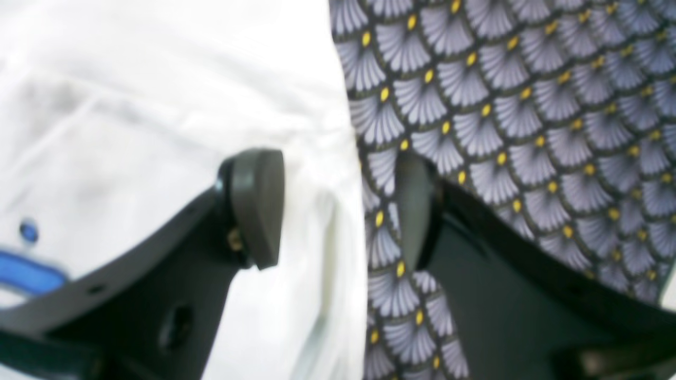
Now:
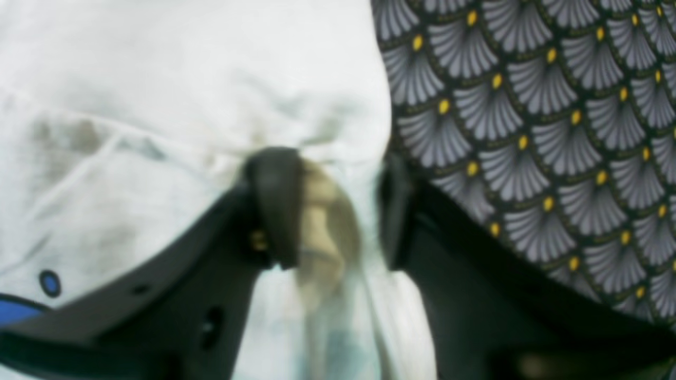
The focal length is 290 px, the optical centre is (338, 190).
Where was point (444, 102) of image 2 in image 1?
[385, 91]
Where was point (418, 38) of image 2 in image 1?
[367, 35]
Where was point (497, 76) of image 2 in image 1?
[429, 72]
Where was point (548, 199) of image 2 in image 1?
[462, 174]
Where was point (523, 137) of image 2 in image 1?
[446, 123]
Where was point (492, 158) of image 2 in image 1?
[421, 138]
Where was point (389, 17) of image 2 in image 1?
[344, 15]
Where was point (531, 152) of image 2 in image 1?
[453, 135]
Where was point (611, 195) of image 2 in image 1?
[510, 172]
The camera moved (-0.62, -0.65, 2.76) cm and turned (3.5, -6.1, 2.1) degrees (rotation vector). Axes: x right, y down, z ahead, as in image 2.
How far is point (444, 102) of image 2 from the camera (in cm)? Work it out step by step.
Match in image 1: (385, 91)
Lens distortion: small
With the camera's turn undone = (385, 91) rotated by (-3.5, 6.1, -2.1) degrees = (413, 106)
Disparity in x = 413 − 444 = -31 px
Pixels from centre = 413 − 338 = 75 px
Depth = (focal length × move right − pixels from centre × move ahead) ÷ disparity = (290 × (-0.62) − 75 × 2.76) ÷ (-31) = (-179.8 − 207) ÷ (-31) = -386.8 ÷ (-31) = 12.5 cm
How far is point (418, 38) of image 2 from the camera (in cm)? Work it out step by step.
Match in image 1: (367, 35)
Lens distortion: small
With the camera's turn undone = (367, 35) rotated by (-3.5, 6.1, -2.1) degrees = (392, 53)
Disparity in x = 392 − 418 = -26 px
Pixels from centre = 392 − 338 = 54 px
Depth = (focal length × move right − pixels from centre × move ahead) ÷ disparity = (290 × (-0.62) − 54 × 2.76) ÷ (-26) = (-179.8 − 149.04) ÷ (-26) = -328.84 ÷ (-26) = 12.6 cm
